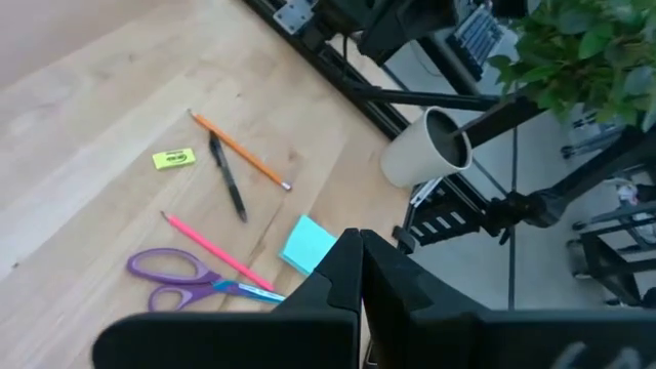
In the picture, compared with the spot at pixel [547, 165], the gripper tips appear lower.
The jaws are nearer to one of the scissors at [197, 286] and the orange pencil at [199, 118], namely the scissors.
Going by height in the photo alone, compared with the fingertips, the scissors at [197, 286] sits lower.
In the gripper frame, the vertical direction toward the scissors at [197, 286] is down.
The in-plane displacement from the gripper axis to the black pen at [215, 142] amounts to 7 inches left and 2 inches down.
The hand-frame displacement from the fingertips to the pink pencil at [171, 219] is 8 inches left, 5 inches down and 11 inches forward.
